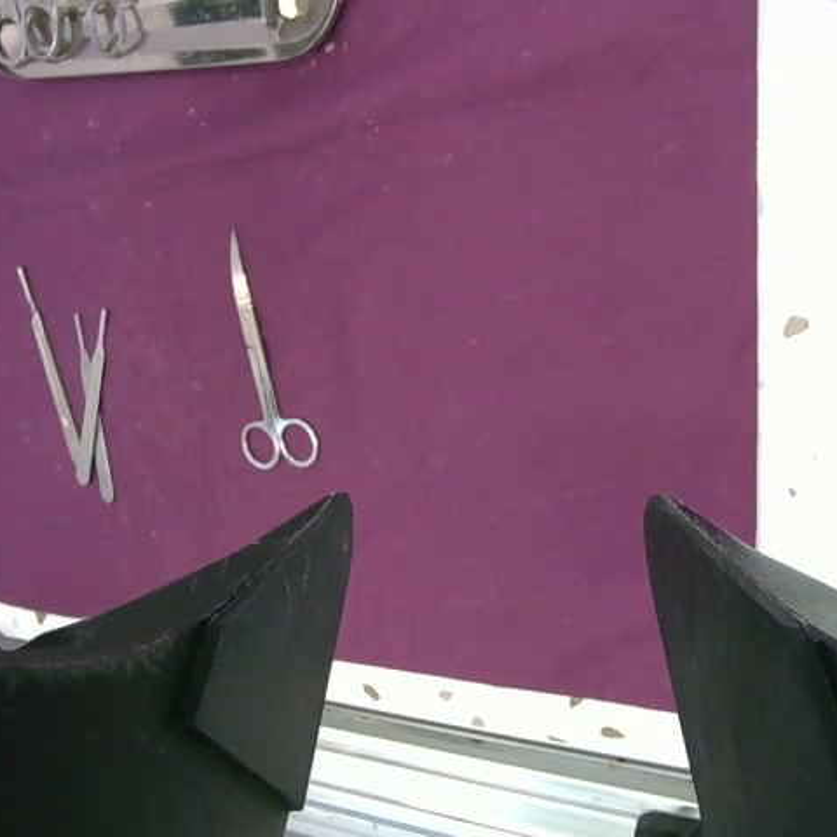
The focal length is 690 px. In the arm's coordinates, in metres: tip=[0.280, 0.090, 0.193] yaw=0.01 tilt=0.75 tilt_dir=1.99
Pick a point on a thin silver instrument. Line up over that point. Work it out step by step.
Thin silver instrument: pixel (274, 426)
Where the gripper would land: (638, 393)
Error right in the image ~ -0.205 m
Error up in the image ~ -0.030 m
Image right, in the arm's axes = (cos(yaw), sin(yaw)) = (cos(0.01), sin(0.01)) = (1.000, 0.010)
Image up, in the arm's axes = (-sin(yaw), cos(yaw)) = (-0.010, 1.000)
Move = error right * image right + error up * image up = -0.205 * (1.000, 0.010) + (-0.030) * (-0.010, 1.000) = (-0.205, -0.032) m
Target = tip + move = (0.280, 0.090) + (-0.205, -0.032) = (0.075, 0.058) m
Distance to move = sqrt((-0.205)**2 + (-0.032)**2) = 0.207 m
Lined up to begin with (within 0.02 m)? 0.207 >= 0.02, so no
